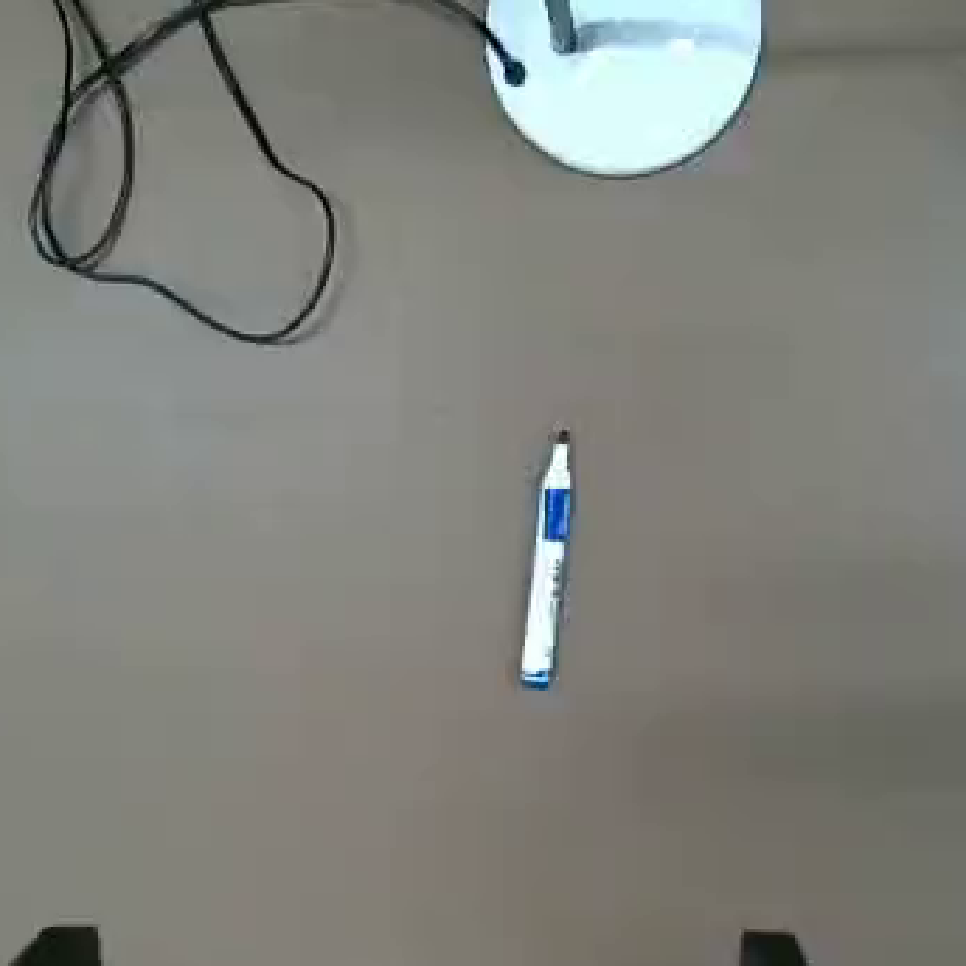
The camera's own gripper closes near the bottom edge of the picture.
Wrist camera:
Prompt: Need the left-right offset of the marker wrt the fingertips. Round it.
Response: Right: 3 cm.

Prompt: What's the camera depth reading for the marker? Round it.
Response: 58 cm.

